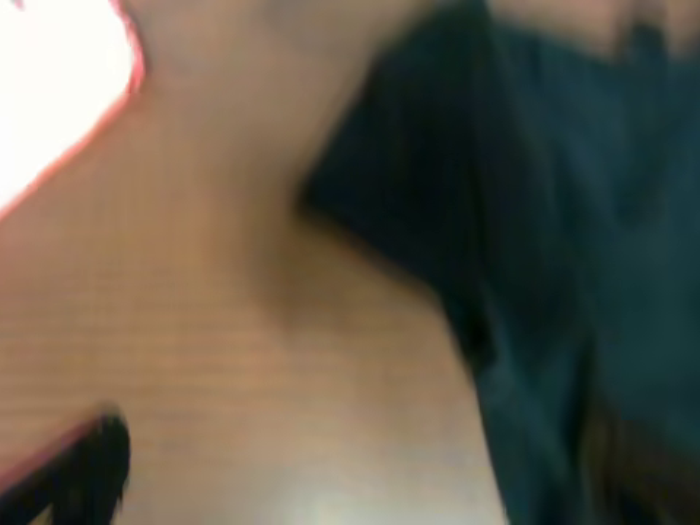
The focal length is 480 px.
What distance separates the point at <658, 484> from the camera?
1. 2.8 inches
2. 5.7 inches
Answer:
1
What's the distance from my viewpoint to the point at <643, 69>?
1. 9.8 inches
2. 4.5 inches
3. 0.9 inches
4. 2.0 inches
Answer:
1
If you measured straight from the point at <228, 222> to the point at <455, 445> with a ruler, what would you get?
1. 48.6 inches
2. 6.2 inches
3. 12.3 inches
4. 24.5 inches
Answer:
2
